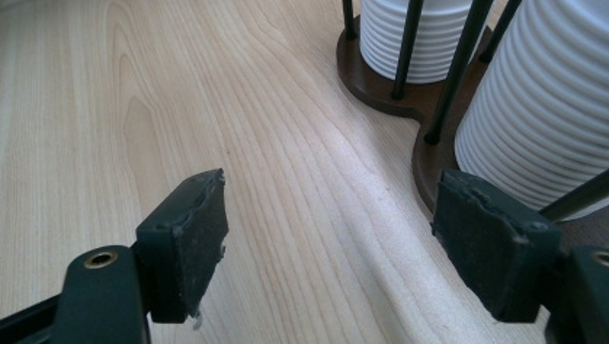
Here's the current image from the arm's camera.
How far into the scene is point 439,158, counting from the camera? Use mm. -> 175
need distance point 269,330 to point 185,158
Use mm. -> 122
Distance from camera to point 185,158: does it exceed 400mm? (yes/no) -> No.
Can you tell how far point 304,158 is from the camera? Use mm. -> 200
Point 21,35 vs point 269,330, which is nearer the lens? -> point 269,330
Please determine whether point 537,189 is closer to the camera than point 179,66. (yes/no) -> Yes.
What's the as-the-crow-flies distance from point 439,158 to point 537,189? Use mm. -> 51
